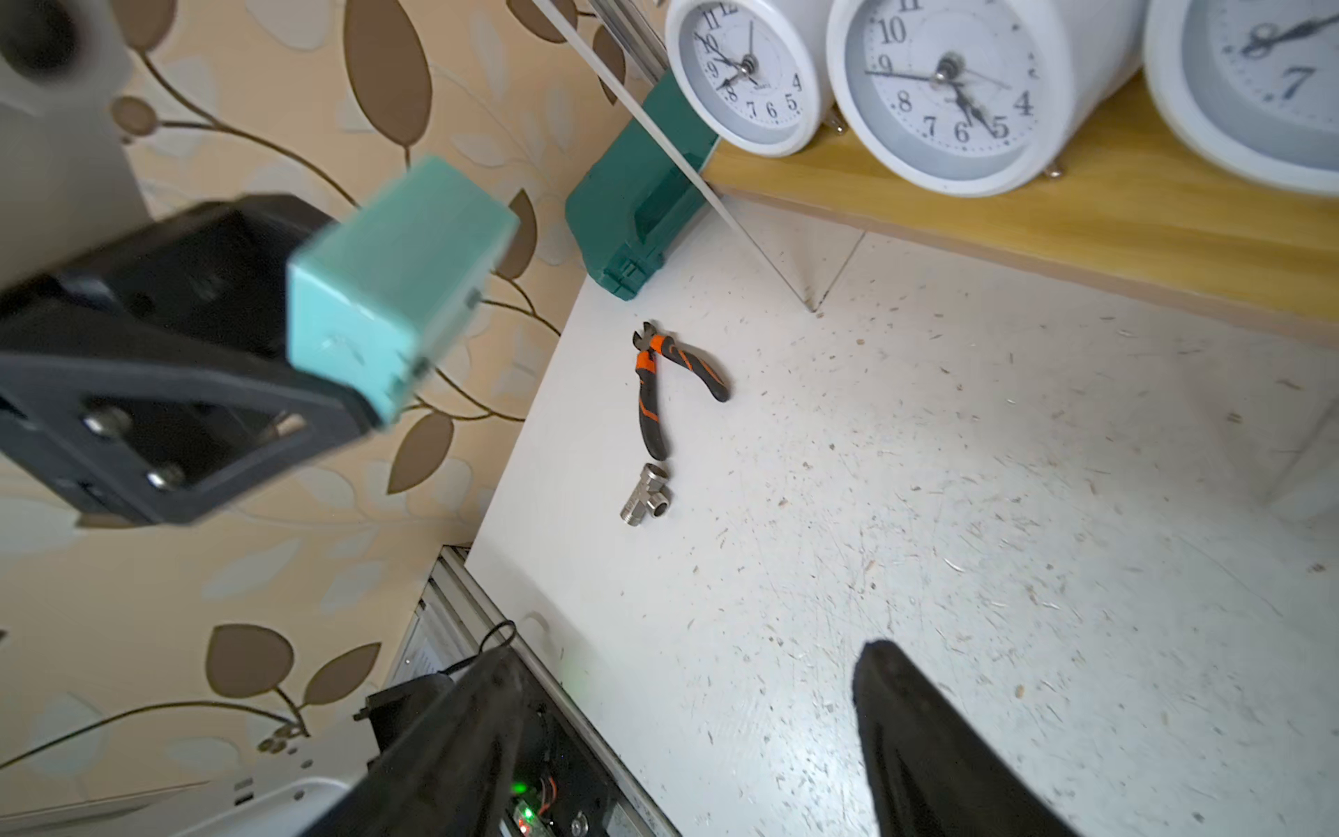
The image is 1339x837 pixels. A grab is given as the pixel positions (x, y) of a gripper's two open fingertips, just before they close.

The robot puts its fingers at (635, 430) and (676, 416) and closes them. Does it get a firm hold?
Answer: Yes

